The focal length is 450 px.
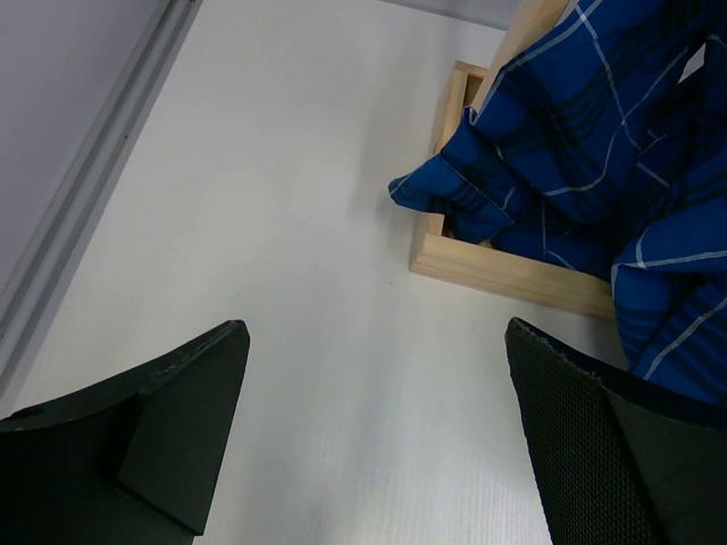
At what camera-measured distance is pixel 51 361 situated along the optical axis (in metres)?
0.340

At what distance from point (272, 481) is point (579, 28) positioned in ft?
1.203

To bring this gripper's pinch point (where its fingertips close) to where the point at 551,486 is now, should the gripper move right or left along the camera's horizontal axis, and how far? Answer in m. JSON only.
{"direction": "right", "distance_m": 0.045}

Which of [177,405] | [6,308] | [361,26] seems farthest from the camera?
[361,26]

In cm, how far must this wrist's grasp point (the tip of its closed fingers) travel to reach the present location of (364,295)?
25.3

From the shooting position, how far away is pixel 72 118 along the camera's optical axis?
0.446 metres

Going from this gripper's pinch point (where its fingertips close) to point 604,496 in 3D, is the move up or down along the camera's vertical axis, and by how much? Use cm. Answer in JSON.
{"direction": "down", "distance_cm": 2.4}

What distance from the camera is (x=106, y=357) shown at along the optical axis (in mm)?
347

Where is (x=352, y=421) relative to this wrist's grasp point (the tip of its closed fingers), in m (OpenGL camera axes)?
(-0.014, -0.100, -0.206)

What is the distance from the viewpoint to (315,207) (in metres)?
0.433

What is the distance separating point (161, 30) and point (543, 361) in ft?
1.991

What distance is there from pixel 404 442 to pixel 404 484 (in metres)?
0.031

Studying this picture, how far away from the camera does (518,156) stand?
1.136 feet

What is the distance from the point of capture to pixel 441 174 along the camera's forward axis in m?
0.355

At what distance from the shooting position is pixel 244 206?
42.2 cm

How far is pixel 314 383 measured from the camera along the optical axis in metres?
0.363

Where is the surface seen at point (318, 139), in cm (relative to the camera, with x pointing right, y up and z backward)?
(-5.4, 14.2, -46.9)

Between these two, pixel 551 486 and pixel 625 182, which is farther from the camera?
pixel 625 182

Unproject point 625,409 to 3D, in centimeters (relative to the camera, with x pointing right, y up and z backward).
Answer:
(4.5, -2.4, -7.7)

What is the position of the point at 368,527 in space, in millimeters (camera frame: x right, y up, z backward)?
(-1, -188, -326)

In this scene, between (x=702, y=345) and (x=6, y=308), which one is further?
(x=6, y=308)

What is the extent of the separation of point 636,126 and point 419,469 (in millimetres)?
303

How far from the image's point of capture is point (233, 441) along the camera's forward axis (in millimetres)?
336

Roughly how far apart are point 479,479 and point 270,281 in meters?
0.240

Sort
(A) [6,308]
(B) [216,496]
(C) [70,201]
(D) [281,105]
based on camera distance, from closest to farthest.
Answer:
1. (B) [216,496]
2. (A) [6,308]
3. (C) [70,201]
4. (D) [281,105]

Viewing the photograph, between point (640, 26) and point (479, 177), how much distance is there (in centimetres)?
14.3

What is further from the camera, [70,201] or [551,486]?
[70,201]
